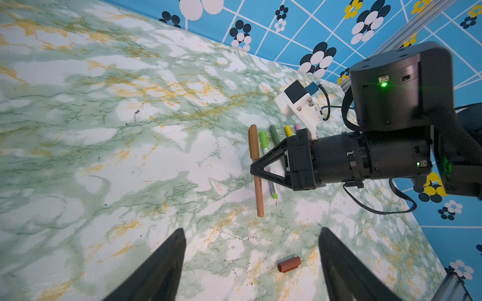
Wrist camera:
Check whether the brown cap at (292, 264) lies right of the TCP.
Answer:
yes
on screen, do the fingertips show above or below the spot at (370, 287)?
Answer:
above
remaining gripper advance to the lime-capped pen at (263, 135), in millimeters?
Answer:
280 mm
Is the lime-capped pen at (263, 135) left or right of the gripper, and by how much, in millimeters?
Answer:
31 mm right
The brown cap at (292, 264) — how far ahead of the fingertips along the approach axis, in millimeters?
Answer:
97 mm
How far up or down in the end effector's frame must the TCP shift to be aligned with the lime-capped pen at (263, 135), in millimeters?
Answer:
74 mm down
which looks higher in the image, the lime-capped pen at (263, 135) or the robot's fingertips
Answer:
the lime-capped pen at (263, 135)
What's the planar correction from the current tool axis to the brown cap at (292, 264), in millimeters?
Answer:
67 mm right, then 203 mm down
